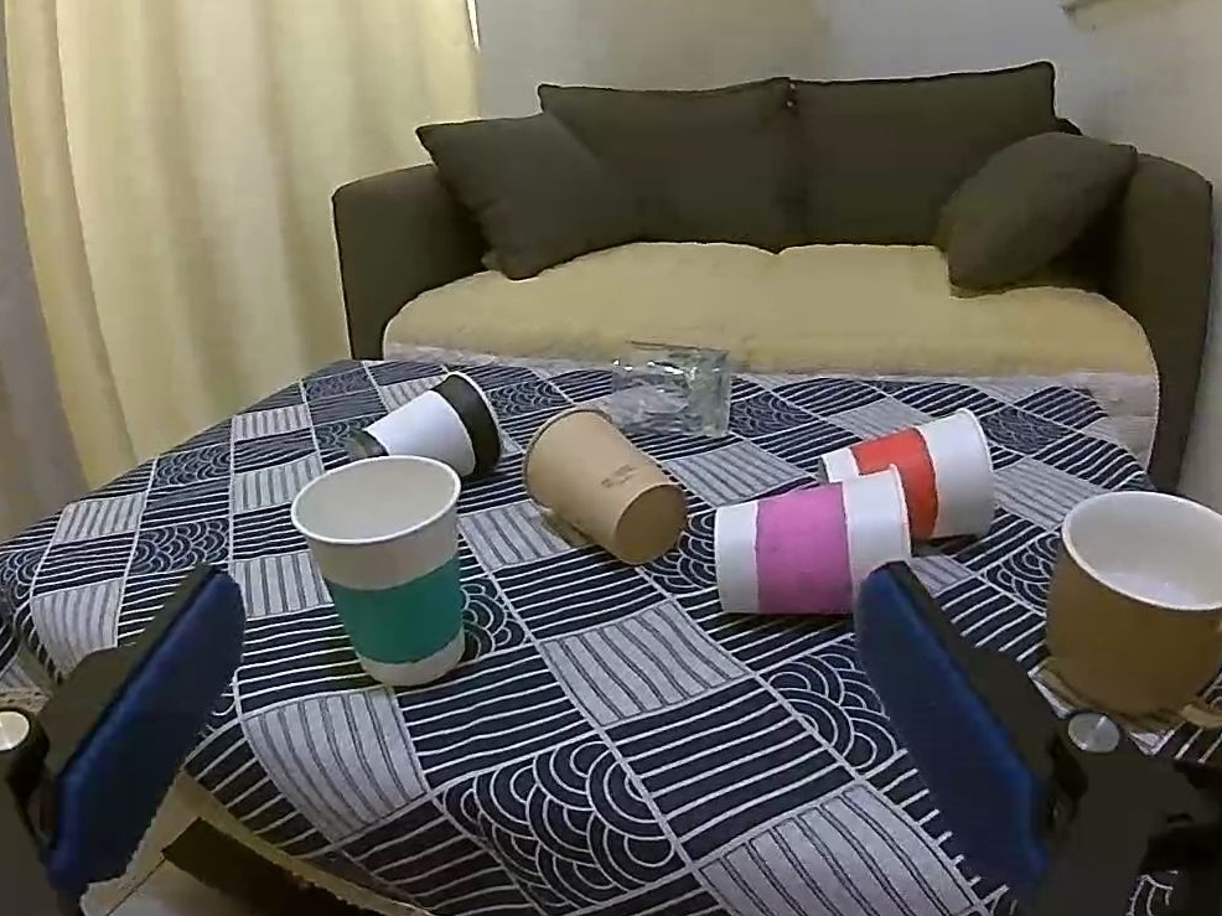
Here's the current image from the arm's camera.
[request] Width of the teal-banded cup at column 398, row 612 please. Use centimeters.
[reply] approx. 5.9 centimeters
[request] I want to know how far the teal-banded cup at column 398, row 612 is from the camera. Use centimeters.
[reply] approx. 31.2 centimeters
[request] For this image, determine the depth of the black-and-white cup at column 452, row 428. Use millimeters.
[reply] approx. 511 millimeters
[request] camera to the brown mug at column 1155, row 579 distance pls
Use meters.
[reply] approx. 0.237 meters
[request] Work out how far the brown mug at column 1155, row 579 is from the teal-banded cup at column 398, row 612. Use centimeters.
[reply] approx. 33.3 centimeters
